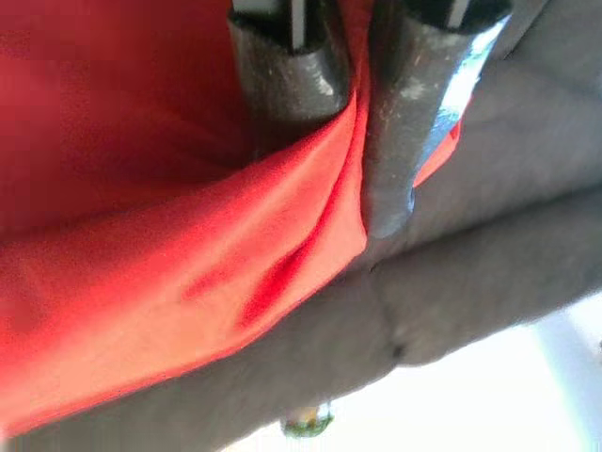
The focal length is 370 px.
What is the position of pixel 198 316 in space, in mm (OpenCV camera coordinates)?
(-19, 16, 68)

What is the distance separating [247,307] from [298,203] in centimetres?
2.4

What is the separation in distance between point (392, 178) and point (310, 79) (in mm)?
22

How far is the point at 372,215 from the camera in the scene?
0.242 ft

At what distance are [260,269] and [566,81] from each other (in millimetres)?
1039

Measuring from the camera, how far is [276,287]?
70mm

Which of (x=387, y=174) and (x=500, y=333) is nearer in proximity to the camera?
(x=387, y=174)

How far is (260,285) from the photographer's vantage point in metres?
0.07

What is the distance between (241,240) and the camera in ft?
0.20

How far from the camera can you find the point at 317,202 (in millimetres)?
62

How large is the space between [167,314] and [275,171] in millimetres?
32

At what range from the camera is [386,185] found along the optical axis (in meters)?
0.07

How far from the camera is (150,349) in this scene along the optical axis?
0.07 m

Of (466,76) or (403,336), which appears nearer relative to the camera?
(466,76)

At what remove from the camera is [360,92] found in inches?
2.25

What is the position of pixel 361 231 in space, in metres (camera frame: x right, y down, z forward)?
(0.012, 0.000, 0.080)

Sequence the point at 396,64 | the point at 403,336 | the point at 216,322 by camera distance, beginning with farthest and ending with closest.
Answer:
the point at 403,336, the point at 216,322, the point at 396,64

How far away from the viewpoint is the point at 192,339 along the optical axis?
0.233 feet

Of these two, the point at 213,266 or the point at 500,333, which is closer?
the point at 213,266

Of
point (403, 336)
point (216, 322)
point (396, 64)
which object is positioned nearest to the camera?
point (396, 64)

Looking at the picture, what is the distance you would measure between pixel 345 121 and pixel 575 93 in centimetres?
104.1

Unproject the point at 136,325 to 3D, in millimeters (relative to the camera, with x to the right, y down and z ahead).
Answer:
(-28, 16, 63)
